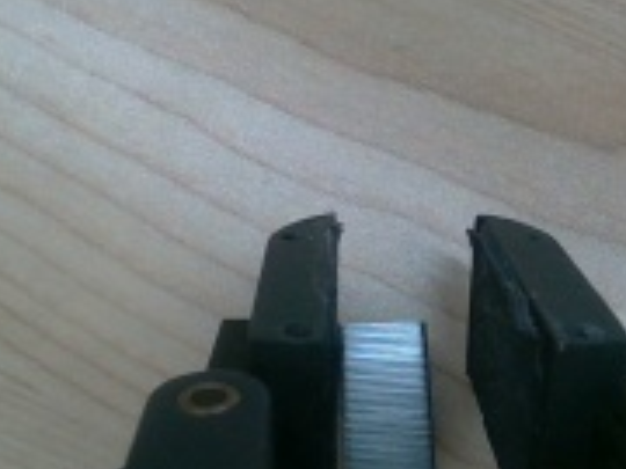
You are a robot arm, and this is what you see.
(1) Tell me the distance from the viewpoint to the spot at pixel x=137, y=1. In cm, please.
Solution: Close to 13cm.
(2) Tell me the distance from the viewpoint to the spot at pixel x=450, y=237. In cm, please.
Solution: Close to 12cm.
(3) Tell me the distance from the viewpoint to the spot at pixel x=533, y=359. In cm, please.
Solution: Close to 8cm.
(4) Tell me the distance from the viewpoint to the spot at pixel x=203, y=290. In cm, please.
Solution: Close to 12cm.
